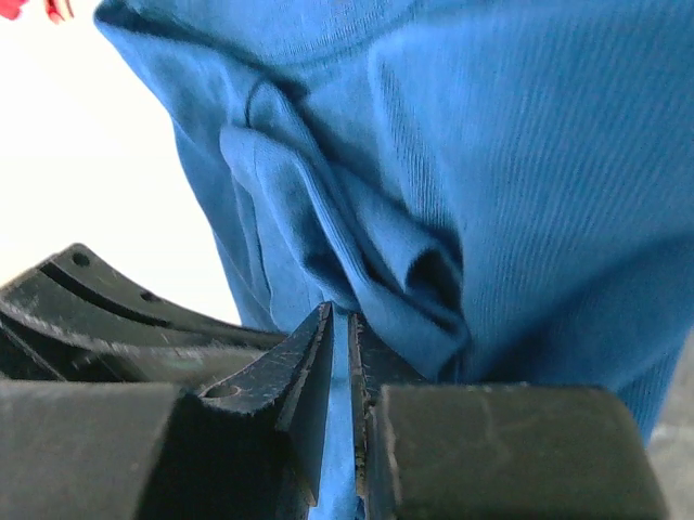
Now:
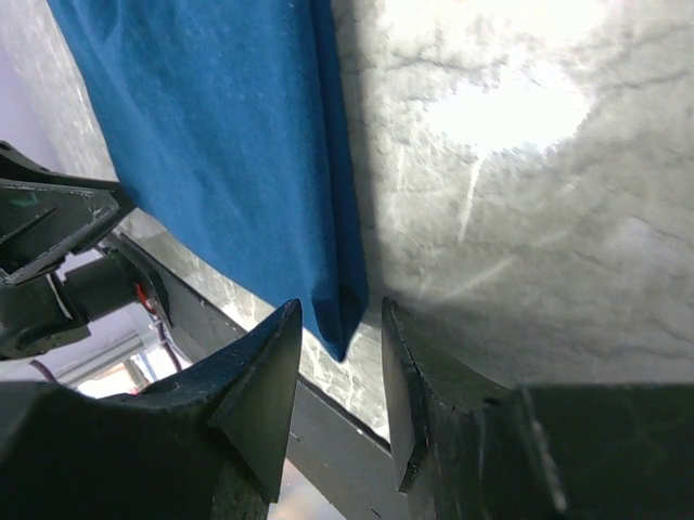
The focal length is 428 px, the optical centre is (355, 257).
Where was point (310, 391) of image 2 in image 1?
out of view
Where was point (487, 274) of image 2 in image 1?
out of view
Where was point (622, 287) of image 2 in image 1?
out of view
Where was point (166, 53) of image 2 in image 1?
out of view
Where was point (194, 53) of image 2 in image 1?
out of view
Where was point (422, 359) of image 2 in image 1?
on the gripper
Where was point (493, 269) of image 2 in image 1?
out of view
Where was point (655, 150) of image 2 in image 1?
out of view
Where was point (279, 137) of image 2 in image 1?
out of view
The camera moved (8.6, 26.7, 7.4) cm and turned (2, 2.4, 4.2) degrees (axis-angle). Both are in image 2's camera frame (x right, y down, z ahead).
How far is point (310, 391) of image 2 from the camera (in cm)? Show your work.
Same point in image 1: out of view, so can't triangulate
Depth ≈ 24.6 cm
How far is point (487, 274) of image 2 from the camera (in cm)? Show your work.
Same point in image 1: out of view, so can't triangulate
Depth ≈ 11.1 cm
